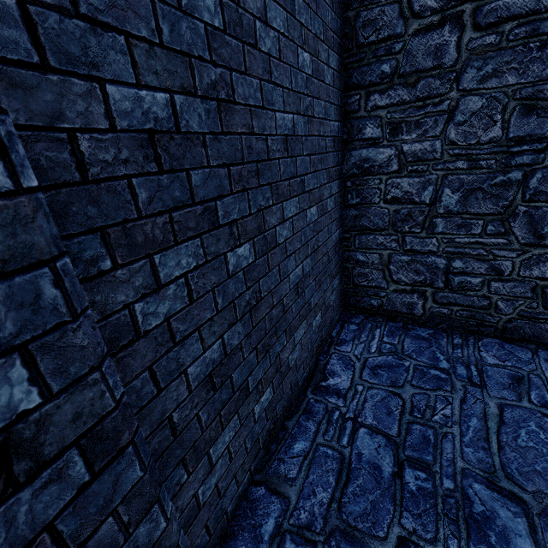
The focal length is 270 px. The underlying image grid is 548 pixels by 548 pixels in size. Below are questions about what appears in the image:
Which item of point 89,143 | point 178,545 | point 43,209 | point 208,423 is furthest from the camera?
point 208,423

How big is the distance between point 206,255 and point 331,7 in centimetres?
343

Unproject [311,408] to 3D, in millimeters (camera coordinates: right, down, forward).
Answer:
(451, 1631, 3314)

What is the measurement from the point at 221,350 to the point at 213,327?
0.71ft

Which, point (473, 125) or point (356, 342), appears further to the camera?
point (356, 342)

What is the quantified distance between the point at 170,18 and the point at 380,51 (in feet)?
10.6

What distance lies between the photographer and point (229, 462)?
2246mm

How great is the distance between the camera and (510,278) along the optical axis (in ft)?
12.3

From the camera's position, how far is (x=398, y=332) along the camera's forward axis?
4.48 metres

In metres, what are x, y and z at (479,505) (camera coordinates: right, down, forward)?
(1.71, 1.93, 2.28)

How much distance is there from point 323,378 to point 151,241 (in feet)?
10.2

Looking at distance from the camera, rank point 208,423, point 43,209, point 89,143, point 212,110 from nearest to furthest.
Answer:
point 43,209 → point 89,143 → point 212,110 → point 208,423

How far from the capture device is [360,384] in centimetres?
359

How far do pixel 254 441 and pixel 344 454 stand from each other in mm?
953

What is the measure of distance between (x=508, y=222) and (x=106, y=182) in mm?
4426

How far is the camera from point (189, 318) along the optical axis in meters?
1.68

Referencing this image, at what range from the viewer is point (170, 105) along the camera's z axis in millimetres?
1405

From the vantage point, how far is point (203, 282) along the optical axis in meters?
1.75

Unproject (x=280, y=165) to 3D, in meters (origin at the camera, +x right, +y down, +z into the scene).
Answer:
(0.06, -0.98, 2.47)

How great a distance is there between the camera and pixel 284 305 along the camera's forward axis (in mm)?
2859

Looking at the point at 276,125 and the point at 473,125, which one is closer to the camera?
the point at 276,125

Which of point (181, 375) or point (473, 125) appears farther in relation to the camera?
point (473, 125)

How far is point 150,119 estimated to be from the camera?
1.31 m
